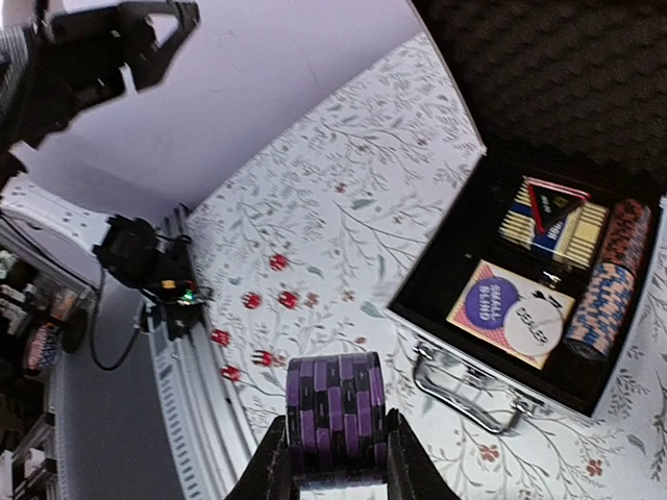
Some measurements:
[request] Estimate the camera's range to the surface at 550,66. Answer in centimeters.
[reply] around 20.3 cm
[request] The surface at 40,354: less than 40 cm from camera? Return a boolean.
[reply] false
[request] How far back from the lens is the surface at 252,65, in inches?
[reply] around 23.3 in
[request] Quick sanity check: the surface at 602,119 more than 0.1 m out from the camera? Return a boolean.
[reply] true
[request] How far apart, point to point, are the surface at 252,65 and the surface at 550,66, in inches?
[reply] around 21.3 in
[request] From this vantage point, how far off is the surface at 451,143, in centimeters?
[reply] around 42.3 cm
